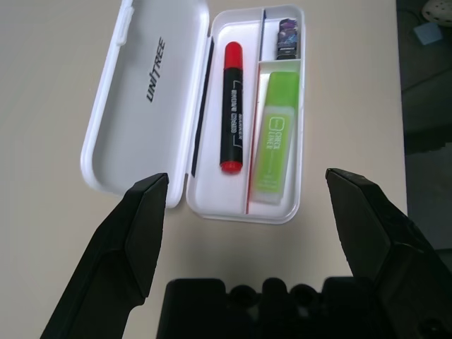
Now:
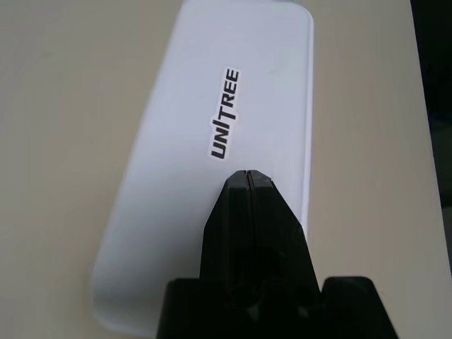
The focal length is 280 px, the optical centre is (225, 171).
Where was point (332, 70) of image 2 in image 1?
[320, 46]
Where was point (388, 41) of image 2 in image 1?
[365, 13]
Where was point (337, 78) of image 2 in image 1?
[323, 52]
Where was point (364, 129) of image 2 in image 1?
[342, 87]
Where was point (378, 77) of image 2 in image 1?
[354, 45]
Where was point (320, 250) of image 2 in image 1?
[310, 169]
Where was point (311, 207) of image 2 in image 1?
[304, 144]
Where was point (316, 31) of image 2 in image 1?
[308, 16]
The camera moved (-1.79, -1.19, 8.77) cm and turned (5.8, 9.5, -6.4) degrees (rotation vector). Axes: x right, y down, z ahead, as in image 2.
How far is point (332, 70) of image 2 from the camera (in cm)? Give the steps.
Same point in image 1: (320, 46)
Lens distortion: small
Without the rotation = (320, 46) rotated by (-5.8, -9.5, 6.4) degrees = (279, 91)
Parallax in x = 279 - 332 = -53 px
Pixels from centre = 279 - 225 = 54 px
Depth = (focal length · move right - pixels from centre · move ahead) / parallax = (280 · (-1.79) - 54 · 8.77) / (-53) = (-501.2 - 473.58) / (-53) = -974.78 / (-53) = 18.4 cm
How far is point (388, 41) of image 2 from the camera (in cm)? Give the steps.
Same point in image 1: (365, 13)
Lens distortion: small
Without the rotation = (365, 13) rotated by (-5.8, -9.5, 6.4) degrees = (319, 69)
Parallax in x = 319 - 388 = -69 px
Pixels from centre = 319 - 225 = 94 px
Depth = (focal length · move right - pixels from centre · move ahead) / parallax = (280 · (-1.79) - 94 · 8.77) / (-69) = (-501.2 - 824.38) / (-69) = -1325.58 / (-69) = 19.2 cm
